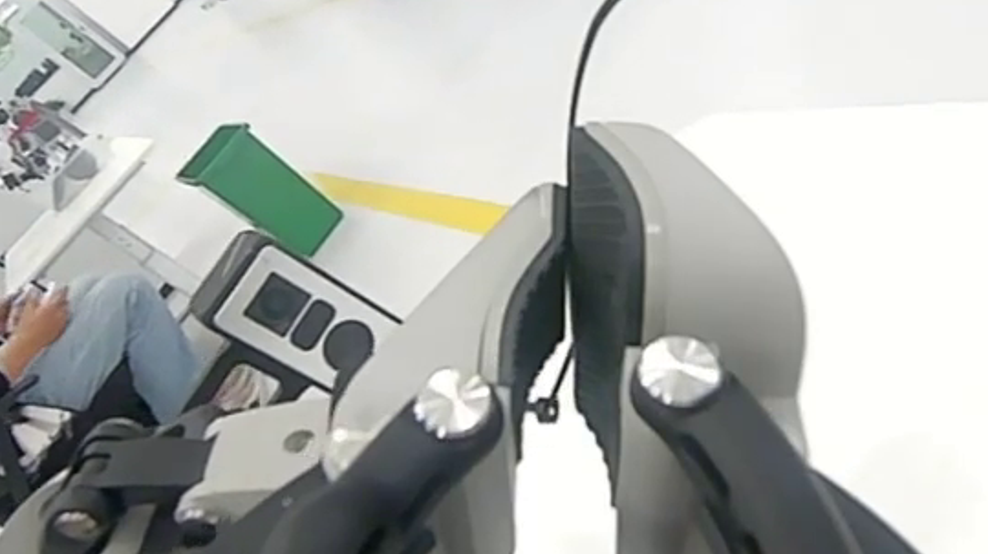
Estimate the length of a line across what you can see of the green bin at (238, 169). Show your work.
Actual size ≈ 47.3 cm
Edge pixels: (203, 145), (324, 239)
Size in pixels = √((324 - 203)² + (239 - 145)²) = 153 px
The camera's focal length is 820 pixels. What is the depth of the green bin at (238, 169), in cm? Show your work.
Depth = focal length × actual size / size in pixels = 820 × 47.3 / 153 = 253.5 cm
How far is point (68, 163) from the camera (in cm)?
266.1
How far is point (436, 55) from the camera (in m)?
3.21
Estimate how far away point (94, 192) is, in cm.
242.3
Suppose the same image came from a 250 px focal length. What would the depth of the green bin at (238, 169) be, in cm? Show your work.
Depth = focal length × actual size / size in pixels = 250 × 47.3 / 153 = 77.3 cm
